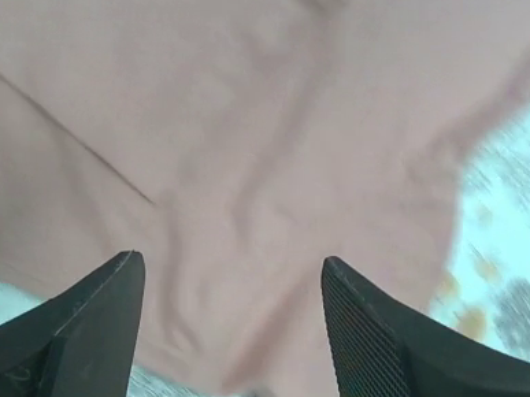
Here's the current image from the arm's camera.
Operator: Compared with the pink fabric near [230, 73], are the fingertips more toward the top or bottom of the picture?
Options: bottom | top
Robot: bottom
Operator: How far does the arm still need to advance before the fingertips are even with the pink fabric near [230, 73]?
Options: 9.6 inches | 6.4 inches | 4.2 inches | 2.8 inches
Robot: 6.4 inches
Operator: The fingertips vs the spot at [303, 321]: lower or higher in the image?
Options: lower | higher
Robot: higher
